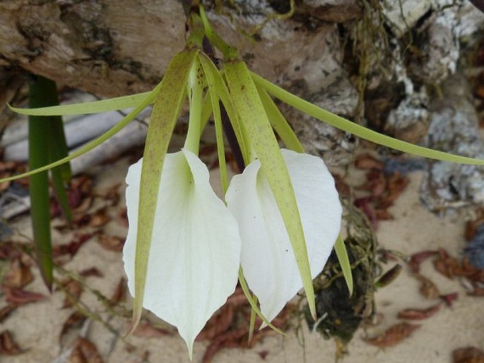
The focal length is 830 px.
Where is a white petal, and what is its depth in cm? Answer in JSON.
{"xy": [184, 246], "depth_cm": 23.5}
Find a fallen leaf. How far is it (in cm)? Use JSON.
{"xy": [393, 335], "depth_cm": 53.4}
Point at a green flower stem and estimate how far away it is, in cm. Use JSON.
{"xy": [195, 107], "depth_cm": 24.0}
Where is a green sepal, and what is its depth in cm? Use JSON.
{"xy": [155, 164], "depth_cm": 21.9}
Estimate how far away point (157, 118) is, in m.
0.223
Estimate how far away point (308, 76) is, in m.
0.401
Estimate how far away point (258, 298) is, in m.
0.247
